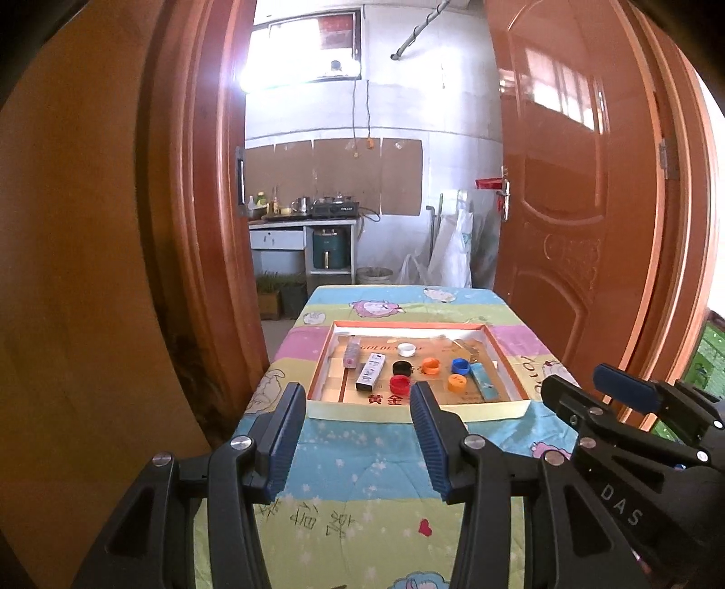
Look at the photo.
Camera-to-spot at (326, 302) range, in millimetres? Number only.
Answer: 703
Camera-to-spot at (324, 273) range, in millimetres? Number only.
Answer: 1954
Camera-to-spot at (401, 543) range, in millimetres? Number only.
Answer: 189
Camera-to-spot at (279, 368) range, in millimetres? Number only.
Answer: 435
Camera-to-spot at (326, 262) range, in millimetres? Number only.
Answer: 1955
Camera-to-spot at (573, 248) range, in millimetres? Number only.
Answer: 638
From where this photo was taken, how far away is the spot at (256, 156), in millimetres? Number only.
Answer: 2002
